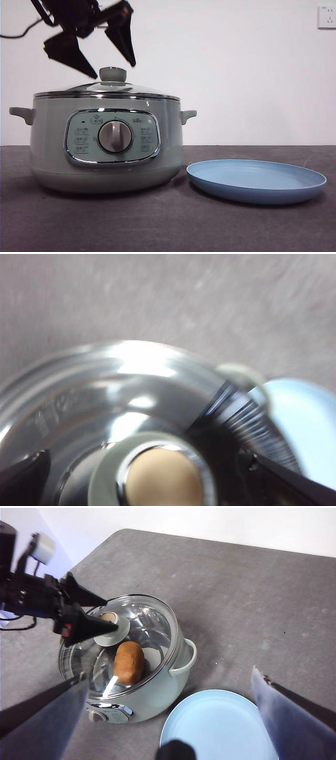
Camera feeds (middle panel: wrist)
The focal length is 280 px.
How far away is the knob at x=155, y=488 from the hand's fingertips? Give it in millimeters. 17 millimeters.
